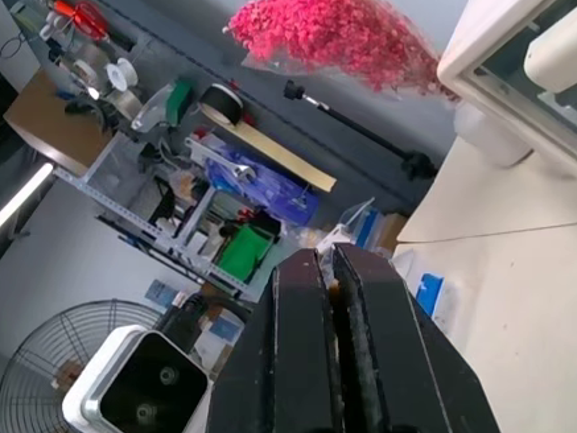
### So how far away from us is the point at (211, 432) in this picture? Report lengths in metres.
Approximately 0.062 m.

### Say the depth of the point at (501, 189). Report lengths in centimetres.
It's roughly 61.3 cm from the lens.

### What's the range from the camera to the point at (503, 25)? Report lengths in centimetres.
30.9 cm from the camera.

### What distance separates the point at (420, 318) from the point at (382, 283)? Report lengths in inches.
Approximately 0.3 in.

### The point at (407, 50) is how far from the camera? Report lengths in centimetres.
Close to 50.9 cm.

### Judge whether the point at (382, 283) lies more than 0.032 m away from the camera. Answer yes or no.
Yes

